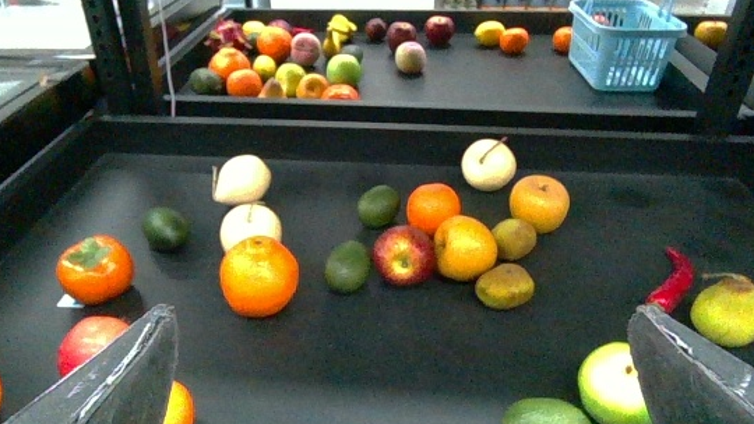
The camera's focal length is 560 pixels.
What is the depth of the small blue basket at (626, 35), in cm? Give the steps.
Real span ≈ 28.3 cm
Edge pixels: (573, 31), (686, 31)
Span in pixels = 686 - 573 = 113 px
Depth = focal length · real span / span in pixels = 560 · 28.3 / 113 = 140.2 cm
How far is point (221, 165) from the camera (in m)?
1.060
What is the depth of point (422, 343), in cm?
67.4
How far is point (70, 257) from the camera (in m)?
0.697
